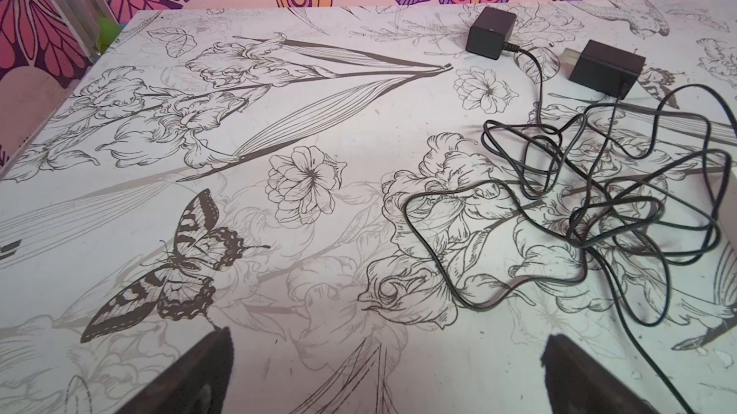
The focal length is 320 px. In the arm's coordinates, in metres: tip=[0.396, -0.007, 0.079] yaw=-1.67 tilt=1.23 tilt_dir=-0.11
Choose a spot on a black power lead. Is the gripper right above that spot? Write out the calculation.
Black power lead: pixel (535, 181)
Going straight down, the gripper lands at: (381, 404)
Offset right in the picture ~ 0.108 m
Offset up in the picture ~ 0.120 m
Picture right, in the arm's axes = (cos(yaw), sin(yaw)) = (cos(-1.67), sin(-1.67)) = (-0.099, -0.995)
Picture up, in the arm's axes = (-sin(yaw), cos(yaw)) = (0.995, -0.099)
Move = offset right * picture right + offset up * picture up = 0.108 * (-0.099, -0.995) + 0.120 * (0.995, -0.099) = (0.109, -0.119) m
New position = tip + move = (0.396, -0.007) + (0.109, -0.119) = (0.505, -0.126) m
Distance to move = sqrt(0.109**2 + (-0.119)**2) = 0.161 m
Lined up (within 0.02 m)? 0.161 >= 0.02, so no
